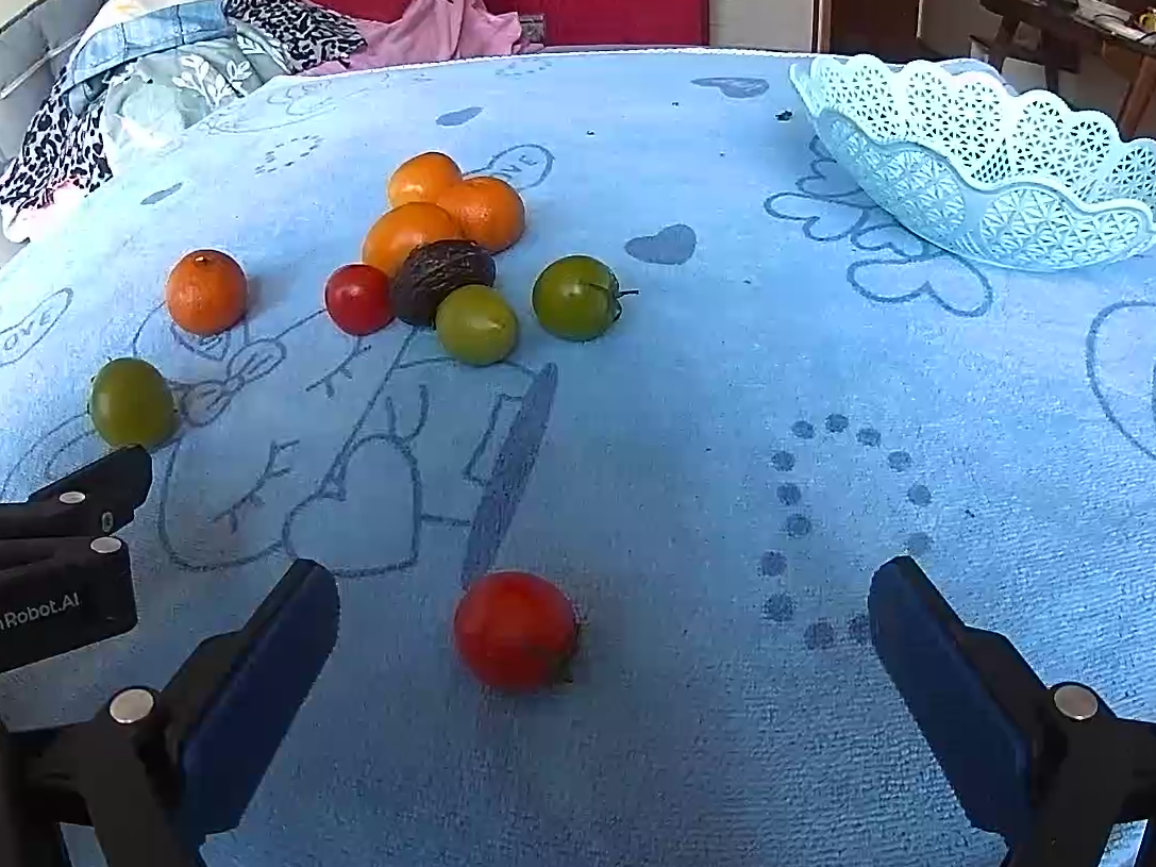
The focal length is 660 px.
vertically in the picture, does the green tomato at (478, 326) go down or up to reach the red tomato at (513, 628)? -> down
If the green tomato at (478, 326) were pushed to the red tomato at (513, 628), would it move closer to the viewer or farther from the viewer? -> closer
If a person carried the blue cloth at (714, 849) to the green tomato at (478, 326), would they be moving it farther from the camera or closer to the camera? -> farther
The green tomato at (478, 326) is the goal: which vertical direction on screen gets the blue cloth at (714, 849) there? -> up
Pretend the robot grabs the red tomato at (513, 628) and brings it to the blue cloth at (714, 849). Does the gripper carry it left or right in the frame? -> right
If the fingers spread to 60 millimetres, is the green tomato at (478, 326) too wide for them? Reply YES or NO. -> NO.
